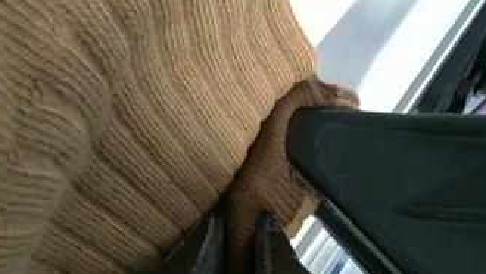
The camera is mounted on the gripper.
To reach the ribbed-knit tan sock at (49, 39), the hand has to go left.
